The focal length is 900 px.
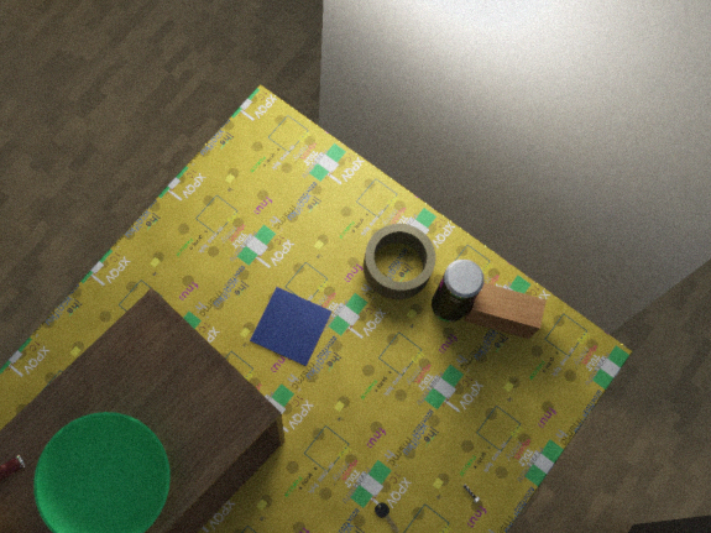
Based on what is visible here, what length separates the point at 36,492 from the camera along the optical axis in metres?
0.922

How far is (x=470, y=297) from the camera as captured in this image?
118.9 centimetres

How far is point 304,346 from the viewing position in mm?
1283

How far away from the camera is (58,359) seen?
1.259 metres

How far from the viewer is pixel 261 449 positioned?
48.35 inches

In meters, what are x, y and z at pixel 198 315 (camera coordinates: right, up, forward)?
(-0.228, -0.072, 1.291)

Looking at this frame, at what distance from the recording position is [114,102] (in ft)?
7.643

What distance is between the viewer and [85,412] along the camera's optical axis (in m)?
0.989

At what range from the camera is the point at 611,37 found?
1094 mm

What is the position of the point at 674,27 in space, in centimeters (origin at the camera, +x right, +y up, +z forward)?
(35.3, 26.4, 101.7)

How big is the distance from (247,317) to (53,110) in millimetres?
1288
